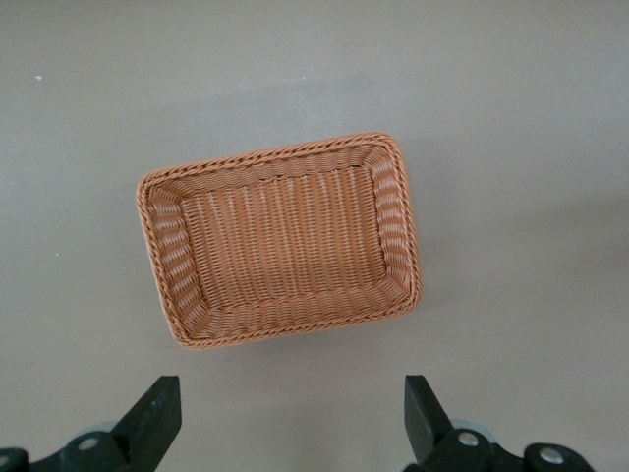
In the gripper frame, the vertical correction needed to align with the brown basket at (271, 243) is 2.4 centimeters up.
The remaining forward travel before the fingers are even with the brown basket is 38.3 centimeters.
Relative to my fingers, the brown basket is on my left.
